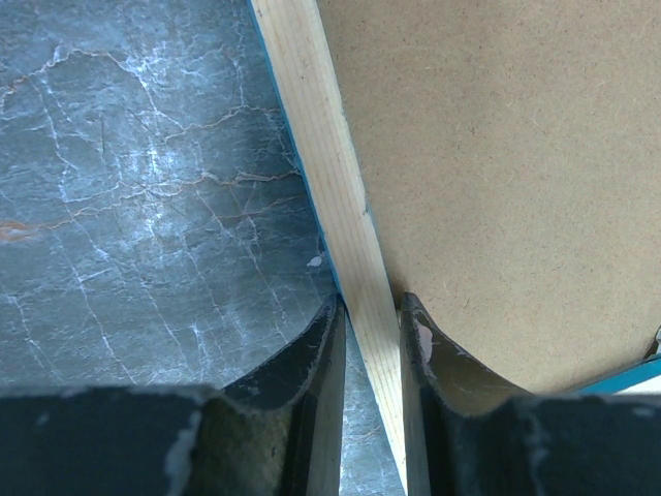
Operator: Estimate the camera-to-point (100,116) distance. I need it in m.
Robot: Maybe 0.124 meters.
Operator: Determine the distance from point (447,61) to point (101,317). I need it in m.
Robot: 0.130 meters or so.
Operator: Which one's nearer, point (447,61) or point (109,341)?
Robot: Point (447,61) is closest.
